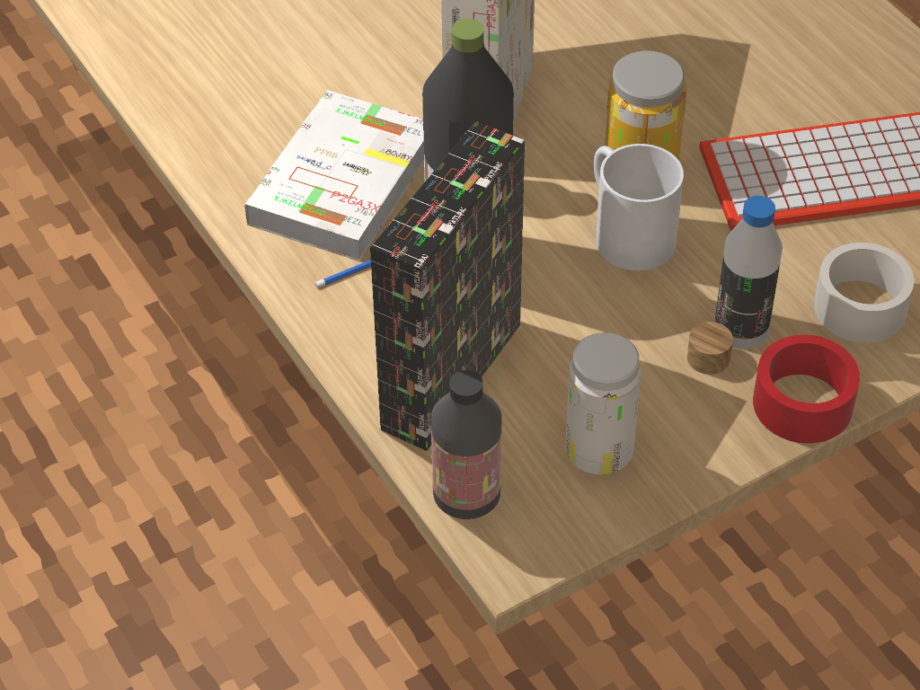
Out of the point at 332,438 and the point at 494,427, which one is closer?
the point at 494,427

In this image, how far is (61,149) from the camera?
325.5cm

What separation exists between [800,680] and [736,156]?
0.764 metres

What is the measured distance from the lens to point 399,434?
196.7 cm

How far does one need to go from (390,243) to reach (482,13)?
366 mm

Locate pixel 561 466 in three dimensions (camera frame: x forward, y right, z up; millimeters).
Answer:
(1949, 98, -117)

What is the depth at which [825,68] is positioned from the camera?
2.320 metres

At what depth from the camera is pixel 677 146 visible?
2.150 m

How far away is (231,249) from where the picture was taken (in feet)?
7.020

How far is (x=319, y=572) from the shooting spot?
271.8cm

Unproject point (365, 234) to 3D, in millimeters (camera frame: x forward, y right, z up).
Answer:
(2122, -99, 115)

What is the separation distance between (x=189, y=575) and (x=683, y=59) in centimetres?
96.7

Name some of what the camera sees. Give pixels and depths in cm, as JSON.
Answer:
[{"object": "bottle", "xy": [749, 274], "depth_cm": 196.2}]

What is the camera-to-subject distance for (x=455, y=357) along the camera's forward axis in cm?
193.0

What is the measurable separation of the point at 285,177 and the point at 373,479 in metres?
0.754

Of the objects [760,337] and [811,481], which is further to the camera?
[811,481]

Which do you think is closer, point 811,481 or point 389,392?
point 389,392

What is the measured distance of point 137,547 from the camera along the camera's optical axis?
274.7 cm
